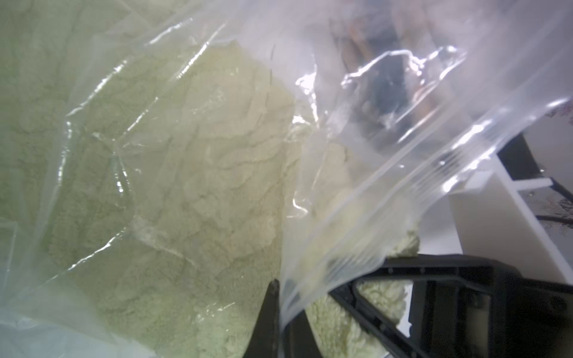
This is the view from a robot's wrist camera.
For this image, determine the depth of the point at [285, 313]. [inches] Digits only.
2.9
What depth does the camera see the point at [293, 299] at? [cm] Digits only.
7.9
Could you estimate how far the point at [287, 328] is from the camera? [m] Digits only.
0.070
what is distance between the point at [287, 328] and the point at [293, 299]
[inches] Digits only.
0.4
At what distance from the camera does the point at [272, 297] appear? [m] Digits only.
0.080
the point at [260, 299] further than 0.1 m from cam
Yes
